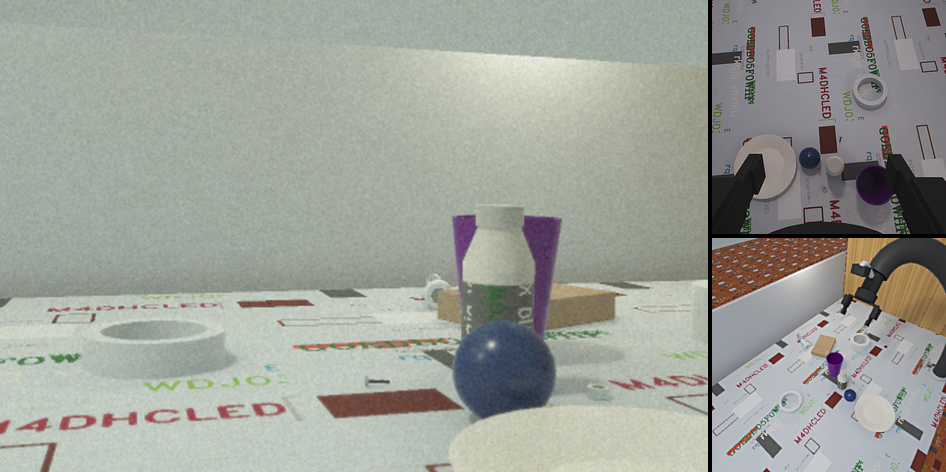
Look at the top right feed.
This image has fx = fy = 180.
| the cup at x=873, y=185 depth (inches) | 19.2 |
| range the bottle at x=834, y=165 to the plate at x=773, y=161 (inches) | 8.0 |
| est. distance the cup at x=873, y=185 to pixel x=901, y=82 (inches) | 12.6 |
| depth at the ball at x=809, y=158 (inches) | 18.1 |
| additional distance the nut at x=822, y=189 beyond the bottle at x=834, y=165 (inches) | 3.7 |
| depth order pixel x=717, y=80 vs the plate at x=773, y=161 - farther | pixel x=717, y=80 |
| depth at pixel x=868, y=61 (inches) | 23.5 |
